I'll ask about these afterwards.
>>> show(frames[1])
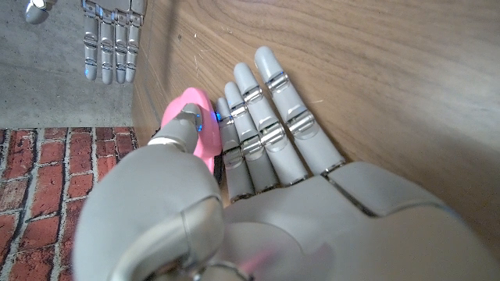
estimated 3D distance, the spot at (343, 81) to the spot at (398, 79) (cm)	3.1
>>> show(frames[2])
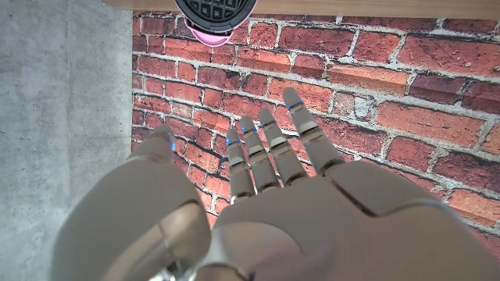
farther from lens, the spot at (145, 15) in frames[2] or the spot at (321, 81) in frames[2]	spot at (145, 15) in frames[2]
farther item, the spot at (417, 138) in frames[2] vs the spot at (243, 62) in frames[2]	spot at (243, 62) in frames[2]
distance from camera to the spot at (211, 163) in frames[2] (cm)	63.0
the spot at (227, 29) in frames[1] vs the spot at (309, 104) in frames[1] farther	spot at (227, 29) in frames[1]
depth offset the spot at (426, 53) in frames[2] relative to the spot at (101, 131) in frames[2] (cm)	-38.3
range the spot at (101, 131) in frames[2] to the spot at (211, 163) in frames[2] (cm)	55.0
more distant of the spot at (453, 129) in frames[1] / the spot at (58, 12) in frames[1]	spot at (58, 12) in frames[1]
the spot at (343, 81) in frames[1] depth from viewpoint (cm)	12.5
